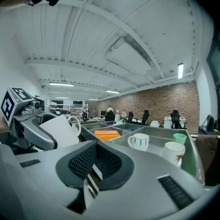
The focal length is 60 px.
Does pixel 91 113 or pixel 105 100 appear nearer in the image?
pixel 91 113

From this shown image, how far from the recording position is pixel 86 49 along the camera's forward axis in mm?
1295

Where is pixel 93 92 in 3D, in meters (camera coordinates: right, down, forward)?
(-1.282, -1.425, 5.040)

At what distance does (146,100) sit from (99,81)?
305.1 centimetres

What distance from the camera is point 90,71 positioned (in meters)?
2.164

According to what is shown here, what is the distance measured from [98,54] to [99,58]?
15.8cm

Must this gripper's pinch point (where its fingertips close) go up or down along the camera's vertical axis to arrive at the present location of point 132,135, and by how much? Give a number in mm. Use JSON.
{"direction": "down", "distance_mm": 113}

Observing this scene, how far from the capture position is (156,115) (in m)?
3.489

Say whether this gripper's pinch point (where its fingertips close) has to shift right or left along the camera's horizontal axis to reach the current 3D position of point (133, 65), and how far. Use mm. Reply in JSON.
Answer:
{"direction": "right", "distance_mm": 815}

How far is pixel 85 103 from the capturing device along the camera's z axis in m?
5.163

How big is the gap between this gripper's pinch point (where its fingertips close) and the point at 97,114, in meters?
5.604

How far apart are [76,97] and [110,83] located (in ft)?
9.168

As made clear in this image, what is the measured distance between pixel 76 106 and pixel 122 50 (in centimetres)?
458.4

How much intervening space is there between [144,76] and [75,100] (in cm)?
463.9

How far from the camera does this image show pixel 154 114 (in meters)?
3.545

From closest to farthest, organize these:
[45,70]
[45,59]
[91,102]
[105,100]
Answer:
[45,59] < [45,70] < [91,102] < [105,100]

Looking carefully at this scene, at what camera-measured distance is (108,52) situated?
1.460m

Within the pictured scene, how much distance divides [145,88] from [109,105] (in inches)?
133.53

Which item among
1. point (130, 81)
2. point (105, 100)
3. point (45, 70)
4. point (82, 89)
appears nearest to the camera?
point (45, 70)

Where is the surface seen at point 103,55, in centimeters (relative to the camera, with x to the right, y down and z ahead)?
(-13.8, -168.2, 165.6)

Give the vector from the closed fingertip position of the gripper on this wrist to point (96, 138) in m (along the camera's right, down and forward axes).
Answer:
(-0.039, 0.097, 0.211)

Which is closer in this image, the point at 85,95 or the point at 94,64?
the point at 94,64

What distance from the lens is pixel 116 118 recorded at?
16.555 feet

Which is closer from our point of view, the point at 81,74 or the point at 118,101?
the point at 81,74

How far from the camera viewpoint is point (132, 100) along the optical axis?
15.319 feet

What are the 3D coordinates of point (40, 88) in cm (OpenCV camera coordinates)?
(-382.1, -124.6, 224.0)

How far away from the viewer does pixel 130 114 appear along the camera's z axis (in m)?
3.482
